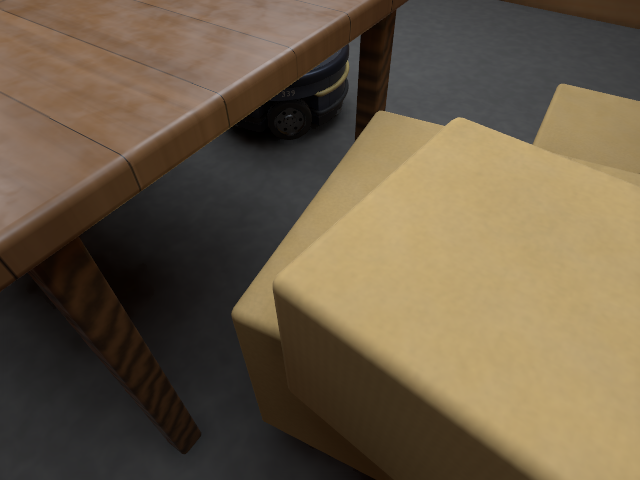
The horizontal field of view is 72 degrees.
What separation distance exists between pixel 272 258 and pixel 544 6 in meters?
2.65

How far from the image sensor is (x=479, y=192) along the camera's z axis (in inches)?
16.63

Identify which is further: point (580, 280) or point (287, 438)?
point (287, 438)

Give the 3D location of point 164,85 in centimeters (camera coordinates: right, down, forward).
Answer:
(-18.6, -18.5, 52.6)

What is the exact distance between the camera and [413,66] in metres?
2.04

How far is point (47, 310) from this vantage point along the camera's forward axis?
1167 mm

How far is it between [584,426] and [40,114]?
0.58 m

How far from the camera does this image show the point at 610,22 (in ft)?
7.64

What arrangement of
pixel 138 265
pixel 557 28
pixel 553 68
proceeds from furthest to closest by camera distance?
pixel 557 28 > pixel 553 68 > pixel 138 265

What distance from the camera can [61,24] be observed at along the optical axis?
64.9 centimetres

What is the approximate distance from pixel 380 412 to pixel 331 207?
0.34 m

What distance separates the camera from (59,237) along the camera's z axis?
0.41 m

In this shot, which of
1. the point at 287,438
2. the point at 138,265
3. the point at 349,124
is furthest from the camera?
the point at 349,124

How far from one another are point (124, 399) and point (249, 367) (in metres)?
0.55

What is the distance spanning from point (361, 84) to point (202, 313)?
69.7 cm

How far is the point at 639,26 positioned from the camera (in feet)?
7.45

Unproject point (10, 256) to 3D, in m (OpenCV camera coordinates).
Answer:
(-0.264, 0.014, 0.373)

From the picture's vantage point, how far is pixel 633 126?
40.43 inches

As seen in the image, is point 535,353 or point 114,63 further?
point 114,63

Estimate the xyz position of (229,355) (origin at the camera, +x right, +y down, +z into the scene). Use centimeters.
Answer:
(-22.2, 28.3, 107.4)

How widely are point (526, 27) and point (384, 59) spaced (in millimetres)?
1838

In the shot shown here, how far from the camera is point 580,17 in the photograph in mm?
2389

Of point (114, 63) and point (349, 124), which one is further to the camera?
point (349, 124)
